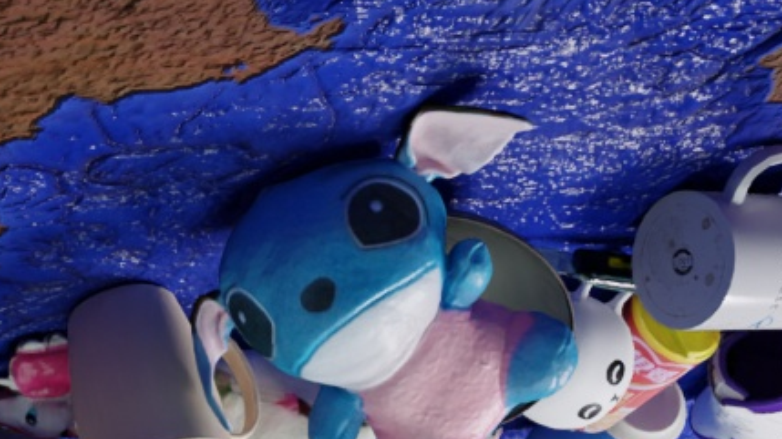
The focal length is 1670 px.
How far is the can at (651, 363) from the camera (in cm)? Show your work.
Opposite edges: (642, 303), (587, 431)
Real span: about 9.6 cm
Span in the image = sqrt((642 - 587)^2 + (431 - 303)^2) = 139 px
Depth = focal length * real span / span in the image = 1670 * 9.6 / 139 = 115.3 cm
